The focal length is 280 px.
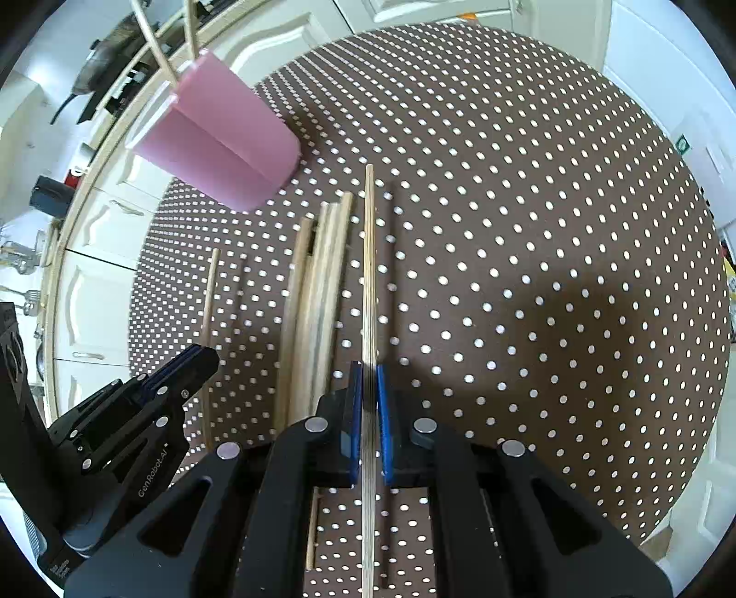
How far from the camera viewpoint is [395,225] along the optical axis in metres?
0.149

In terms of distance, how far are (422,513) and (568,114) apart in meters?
0.253

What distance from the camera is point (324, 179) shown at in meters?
0.175

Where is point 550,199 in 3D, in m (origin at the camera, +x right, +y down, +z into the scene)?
(0.097, -0.053, 0.119)

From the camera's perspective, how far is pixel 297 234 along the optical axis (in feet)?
0.550

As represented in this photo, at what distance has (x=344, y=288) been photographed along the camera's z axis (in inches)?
6.08

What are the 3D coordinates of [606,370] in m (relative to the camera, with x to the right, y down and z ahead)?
(0.114, 0.034, 0.096)

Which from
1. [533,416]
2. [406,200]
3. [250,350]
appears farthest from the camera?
[250,350]

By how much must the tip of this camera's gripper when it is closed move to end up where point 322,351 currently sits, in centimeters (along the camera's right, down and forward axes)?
(-2.5, -0.9, 2.1)

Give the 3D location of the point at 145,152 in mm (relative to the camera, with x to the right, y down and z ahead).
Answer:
(-132, -88, 112)

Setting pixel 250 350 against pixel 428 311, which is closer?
pixel 428 311

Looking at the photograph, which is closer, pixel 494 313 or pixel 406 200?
pixel 494 313

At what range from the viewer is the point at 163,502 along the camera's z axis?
0.041 meters

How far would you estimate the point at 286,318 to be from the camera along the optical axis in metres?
0.161

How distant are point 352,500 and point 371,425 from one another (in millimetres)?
60

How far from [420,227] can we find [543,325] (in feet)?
0.263

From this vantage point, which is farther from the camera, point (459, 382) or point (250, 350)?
point (250, 350)

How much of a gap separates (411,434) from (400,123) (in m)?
0.184

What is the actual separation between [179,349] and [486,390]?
23.4cm

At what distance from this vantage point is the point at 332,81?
19.8cm

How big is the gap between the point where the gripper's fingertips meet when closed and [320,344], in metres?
0.037

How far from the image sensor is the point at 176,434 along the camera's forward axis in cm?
9.3

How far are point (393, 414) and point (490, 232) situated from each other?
0.326 feet

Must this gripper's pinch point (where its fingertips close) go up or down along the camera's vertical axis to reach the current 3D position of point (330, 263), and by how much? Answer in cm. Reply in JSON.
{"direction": "up", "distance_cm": 5.7}

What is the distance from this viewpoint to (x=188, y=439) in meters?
0.185

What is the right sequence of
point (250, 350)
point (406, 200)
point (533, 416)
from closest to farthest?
point (533, 416) → point (406, 200) → point (250, 350)

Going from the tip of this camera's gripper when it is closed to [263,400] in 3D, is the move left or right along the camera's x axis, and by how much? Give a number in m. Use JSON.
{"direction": "left", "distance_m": 0.066}
